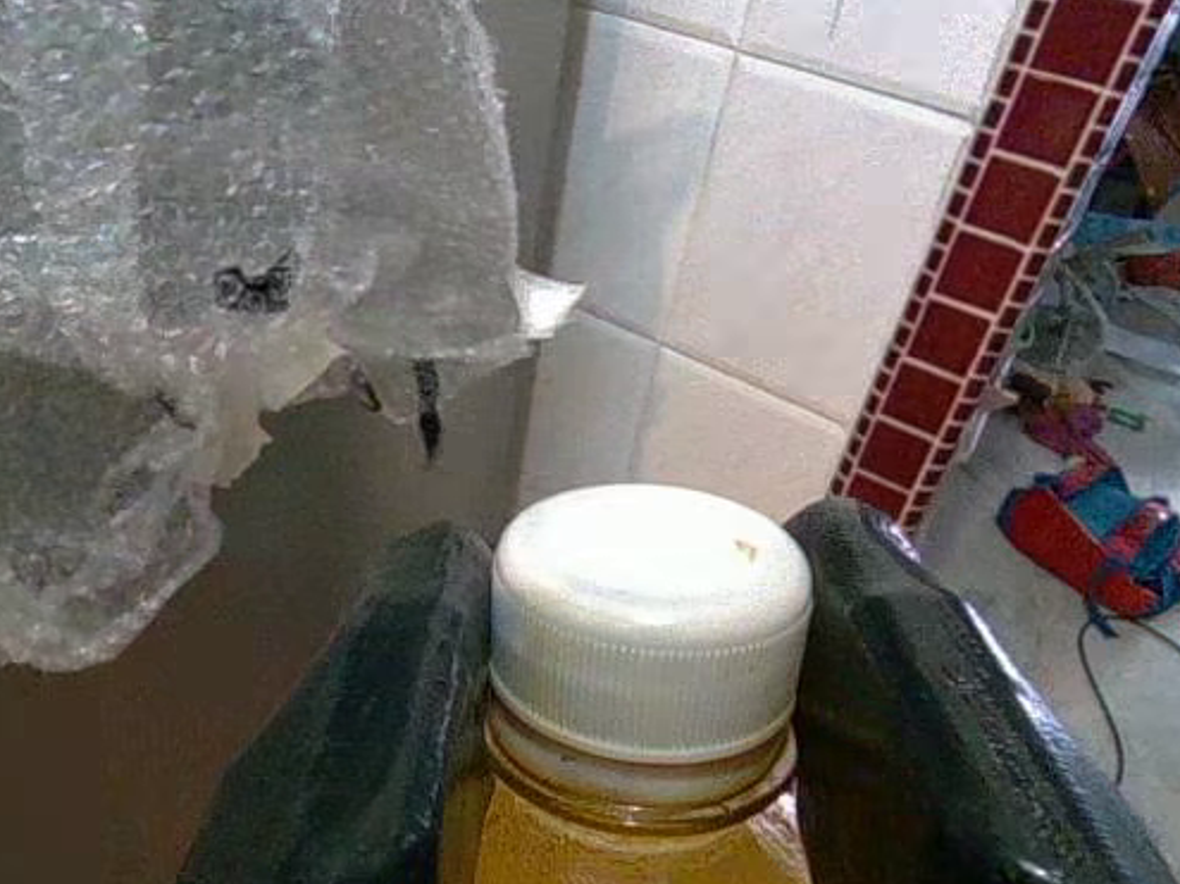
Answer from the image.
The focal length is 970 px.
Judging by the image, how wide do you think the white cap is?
~2.6 centimetres
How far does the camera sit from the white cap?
~7.5 centimetres
